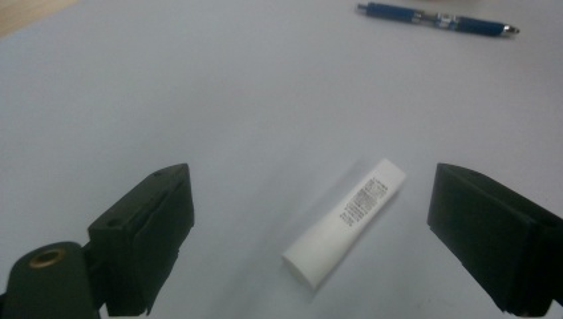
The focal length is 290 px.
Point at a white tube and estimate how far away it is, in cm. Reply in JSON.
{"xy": [345, 222], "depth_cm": 16.7}
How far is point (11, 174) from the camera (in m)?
0.191
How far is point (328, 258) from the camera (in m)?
0.163
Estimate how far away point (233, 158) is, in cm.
20.1
